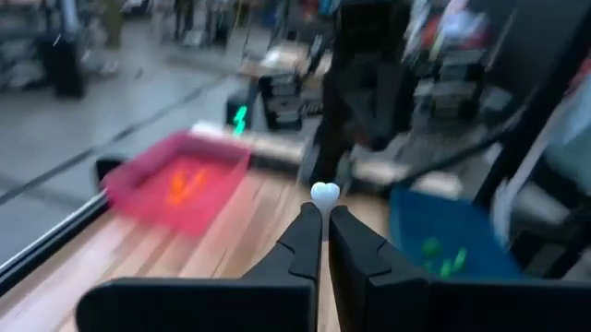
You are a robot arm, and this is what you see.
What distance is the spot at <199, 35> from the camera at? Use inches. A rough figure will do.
~214 in
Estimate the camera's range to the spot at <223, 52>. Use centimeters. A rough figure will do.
~555 cm
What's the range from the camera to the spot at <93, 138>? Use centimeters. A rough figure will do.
~237 cm
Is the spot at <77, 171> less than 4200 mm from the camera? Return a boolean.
true
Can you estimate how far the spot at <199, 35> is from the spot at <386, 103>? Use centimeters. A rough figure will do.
~603 cm
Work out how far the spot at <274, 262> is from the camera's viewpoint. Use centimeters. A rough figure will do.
~6 cm
